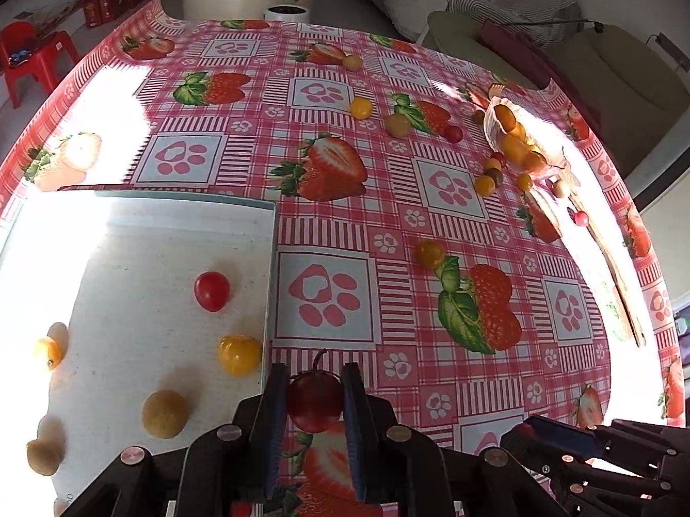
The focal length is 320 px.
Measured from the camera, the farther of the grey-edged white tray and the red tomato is the grey-edged white tray.
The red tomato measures 1 in across.
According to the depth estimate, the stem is 8 in from the camera.
